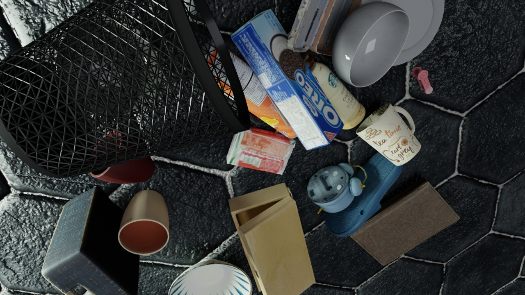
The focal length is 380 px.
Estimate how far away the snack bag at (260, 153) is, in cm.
70.7
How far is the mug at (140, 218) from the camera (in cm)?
69.9
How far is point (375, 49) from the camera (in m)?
0.564
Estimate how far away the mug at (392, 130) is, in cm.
71.2
